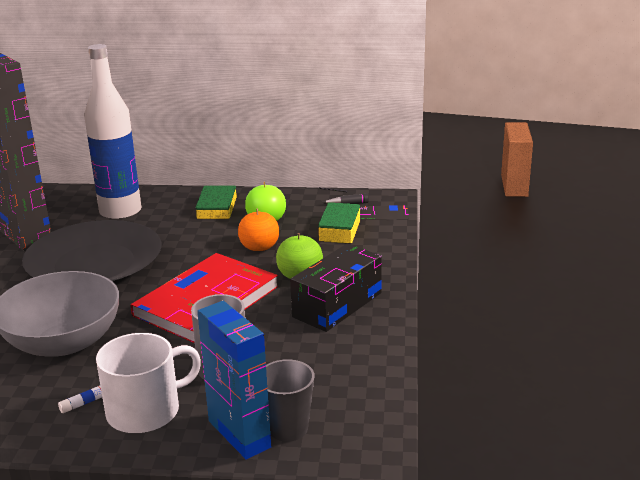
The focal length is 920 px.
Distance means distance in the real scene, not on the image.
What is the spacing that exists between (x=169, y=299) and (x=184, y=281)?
0.175 feet

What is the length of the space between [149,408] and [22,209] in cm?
55.3

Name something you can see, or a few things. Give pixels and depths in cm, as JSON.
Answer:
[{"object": "box", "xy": [235, 378], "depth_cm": 102.0}, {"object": "book", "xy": [198, 284], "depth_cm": 138.2}]

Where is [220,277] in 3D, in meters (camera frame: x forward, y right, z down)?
(1.399, -0.152, 0.057)

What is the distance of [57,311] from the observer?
4.390 ft

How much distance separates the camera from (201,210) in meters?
1.613

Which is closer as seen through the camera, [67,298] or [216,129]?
[67,298]

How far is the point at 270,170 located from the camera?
1.960 meters

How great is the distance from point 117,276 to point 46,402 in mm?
305

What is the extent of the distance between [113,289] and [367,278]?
0.366m

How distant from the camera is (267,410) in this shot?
3.467 ft

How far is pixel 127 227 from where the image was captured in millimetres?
1557

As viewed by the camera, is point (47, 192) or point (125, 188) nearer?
point (125, 188)

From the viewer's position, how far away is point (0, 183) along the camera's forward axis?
59.47 inches

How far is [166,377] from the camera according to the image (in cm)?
110.5

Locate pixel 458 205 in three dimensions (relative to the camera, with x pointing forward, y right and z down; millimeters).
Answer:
(3350, 507, -126)

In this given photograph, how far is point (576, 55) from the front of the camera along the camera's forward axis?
12.791 feet

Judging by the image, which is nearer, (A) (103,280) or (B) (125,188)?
(A) (103,280)
